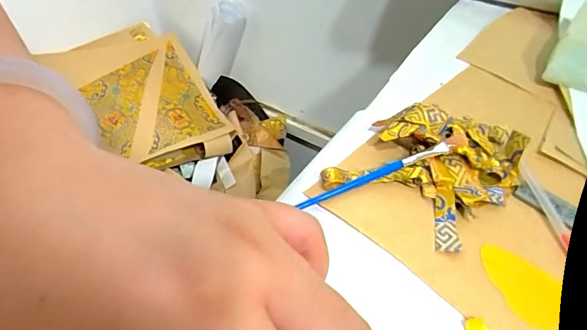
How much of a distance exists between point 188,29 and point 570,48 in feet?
2.19

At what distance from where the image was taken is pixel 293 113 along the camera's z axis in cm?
76.5

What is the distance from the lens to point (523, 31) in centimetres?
35.9

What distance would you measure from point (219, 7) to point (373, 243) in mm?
554

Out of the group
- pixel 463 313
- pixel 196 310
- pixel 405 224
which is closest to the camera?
pixel 196 310

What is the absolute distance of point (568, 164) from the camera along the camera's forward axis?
266 mm

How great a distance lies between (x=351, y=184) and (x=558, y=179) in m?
0.13

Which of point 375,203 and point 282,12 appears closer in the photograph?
point 375,203

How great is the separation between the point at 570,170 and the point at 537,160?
18mm

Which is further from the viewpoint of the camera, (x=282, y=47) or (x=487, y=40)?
(x=282, y=47)

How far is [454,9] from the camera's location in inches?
15.92

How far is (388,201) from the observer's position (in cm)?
24.5

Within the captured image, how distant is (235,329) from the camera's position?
114mm

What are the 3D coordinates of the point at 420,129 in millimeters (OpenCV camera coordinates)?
(70, -19, 249)

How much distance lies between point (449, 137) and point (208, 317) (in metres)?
0.18

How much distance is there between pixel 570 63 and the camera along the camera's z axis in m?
0.30

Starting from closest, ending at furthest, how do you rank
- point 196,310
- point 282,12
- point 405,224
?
point 196,310
point 405,224
point 282,12

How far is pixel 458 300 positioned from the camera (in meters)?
0.21

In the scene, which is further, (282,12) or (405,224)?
(282,12)

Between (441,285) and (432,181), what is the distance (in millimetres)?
61

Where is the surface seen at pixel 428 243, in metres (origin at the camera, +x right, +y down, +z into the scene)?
(0.068, 0.039, 0.226)

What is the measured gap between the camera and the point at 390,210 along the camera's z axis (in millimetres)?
241

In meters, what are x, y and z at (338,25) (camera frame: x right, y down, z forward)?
(0.063, -0.195, 0.631)
